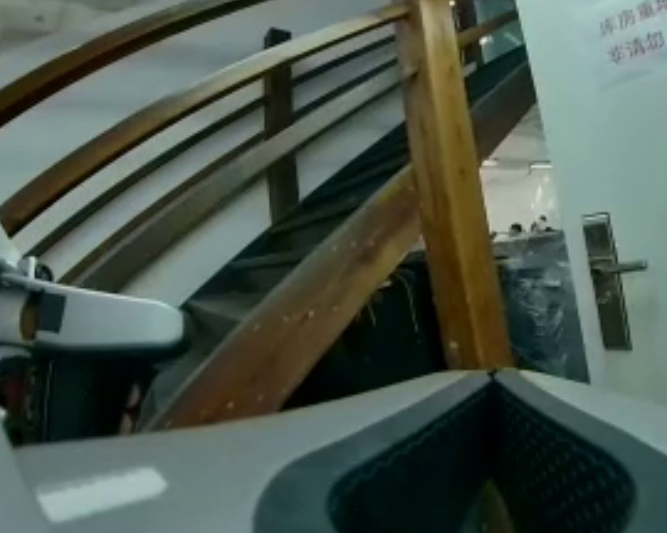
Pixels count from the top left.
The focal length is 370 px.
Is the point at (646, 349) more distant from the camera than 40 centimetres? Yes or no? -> Yes.
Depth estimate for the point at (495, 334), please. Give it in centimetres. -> The camera is 104.8 centimetres from the point at (495, 334).
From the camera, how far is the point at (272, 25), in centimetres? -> About 235.3 centimetres.
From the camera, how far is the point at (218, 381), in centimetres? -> The depth is 89.5 centimetres.
